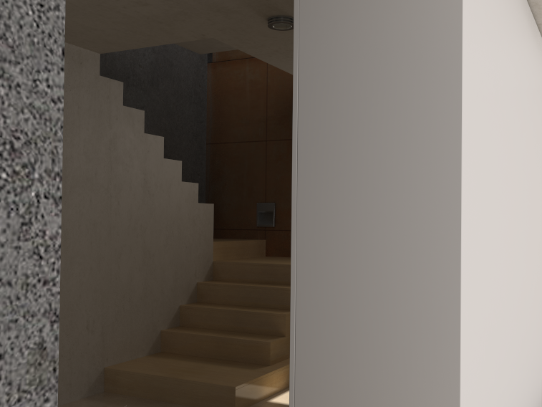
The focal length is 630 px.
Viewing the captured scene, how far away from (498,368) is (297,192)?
115cm

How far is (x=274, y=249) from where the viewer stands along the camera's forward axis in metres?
6.84

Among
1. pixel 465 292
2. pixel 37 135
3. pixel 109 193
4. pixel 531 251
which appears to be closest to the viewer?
pixel 37 135

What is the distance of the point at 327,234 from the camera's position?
2184 mm

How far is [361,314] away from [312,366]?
0.26 m

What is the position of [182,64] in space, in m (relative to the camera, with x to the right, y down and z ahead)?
(-0.95, -1.51, 6.95)

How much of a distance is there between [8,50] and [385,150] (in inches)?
74.6

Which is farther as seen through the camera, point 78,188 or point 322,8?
point 78,188

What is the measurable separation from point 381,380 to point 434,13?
120cm

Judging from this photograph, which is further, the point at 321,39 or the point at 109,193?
the point at 109,193

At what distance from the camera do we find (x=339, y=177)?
217 cm

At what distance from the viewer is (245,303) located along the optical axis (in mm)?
5541

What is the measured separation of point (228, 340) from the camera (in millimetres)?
5026

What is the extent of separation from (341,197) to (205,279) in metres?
3.91

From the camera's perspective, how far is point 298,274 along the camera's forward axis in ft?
7.33

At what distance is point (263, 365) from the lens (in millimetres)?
4840

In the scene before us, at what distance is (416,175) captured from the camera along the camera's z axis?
204 cm

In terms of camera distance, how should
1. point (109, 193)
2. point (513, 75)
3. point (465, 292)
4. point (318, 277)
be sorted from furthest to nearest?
point (109, 193)
point (513, 75)
point (318, 277)
point (465, 292)

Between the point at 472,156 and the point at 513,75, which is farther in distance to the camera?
the point at 513,75

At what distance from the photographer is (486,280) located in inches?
91.7

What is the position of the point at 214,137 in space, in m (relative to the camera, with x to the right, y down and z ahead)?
(-0.64, -0.75, 7.27)

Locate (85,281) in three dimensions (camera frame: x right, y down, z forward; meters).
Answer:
(-1.33, 0.56, 4.62)

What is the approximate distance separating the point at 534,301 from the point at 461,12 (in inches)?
89.1
